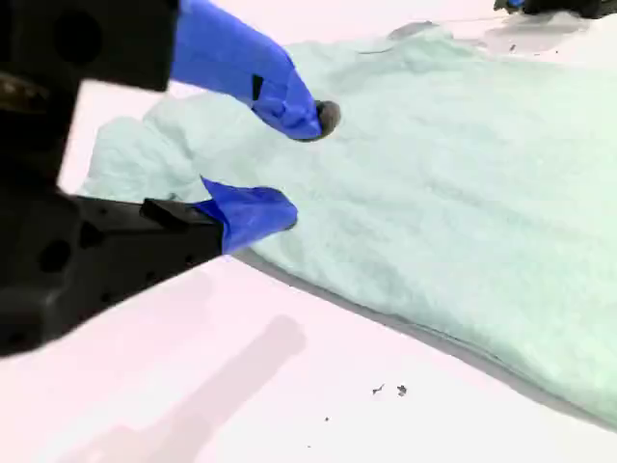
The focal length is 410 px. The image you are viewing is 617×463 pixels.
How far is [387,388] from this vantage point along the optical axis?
123 mm

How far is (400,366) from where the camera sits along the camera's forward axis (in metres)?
0.13

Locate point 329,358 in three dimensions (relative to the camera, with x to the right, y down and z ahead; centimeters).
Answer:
(0.0, 4.7, 13.1)

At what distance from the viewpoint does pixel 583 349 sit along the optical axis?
128 mm

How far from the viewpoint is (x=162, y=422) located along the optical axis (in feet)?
0.39

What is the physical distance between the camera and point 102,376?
0.13m

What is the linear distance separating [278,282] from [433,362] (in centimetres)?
6.2

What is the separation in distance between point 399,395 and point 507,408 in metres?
0.03

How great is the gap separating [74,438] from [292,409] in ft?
0.20

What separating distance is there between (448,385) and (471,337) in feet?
0.06

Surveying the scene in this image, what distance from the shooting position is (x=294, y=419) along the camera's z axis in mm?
117

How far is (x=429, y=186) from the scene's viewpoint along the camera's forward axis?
0.19 meters

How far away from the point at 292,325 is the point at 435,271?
0.06 metres

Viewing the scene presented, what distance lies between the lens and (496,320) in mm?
137

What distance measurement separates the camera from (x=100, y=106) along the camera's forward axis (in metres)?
0.27

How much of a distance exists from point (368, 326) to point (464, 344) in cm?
3.0

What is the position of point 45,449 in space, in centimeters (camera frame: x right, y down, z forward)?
(-7.7, 6.7, 11.5)

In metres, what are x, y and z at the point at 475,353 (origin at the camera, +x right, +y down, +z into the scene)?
(0.045, 0.044, 0.130)
